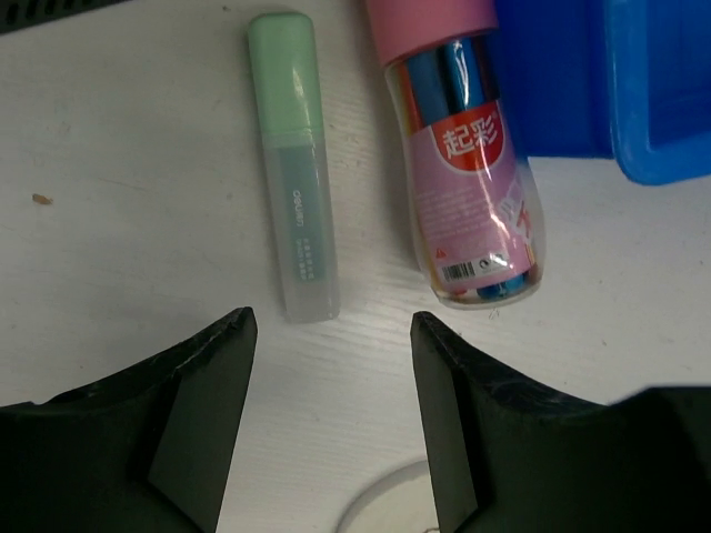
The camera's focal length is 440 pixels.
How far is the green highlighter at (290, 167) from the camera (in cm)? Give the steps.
Physical size ≈ 2.2 cm
Edges: (267, 170), (325, 164)
Apparent size = √((325 − 267)² + (170 − 164)²) = 58 px
Depth = focal length × physical size / apparent size = 440 × 2.2 / 58 = 16.7 cm
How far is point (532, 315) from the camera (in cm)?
21.4
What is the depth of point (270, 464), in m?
0.212
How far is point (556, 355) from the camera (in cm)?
22.2
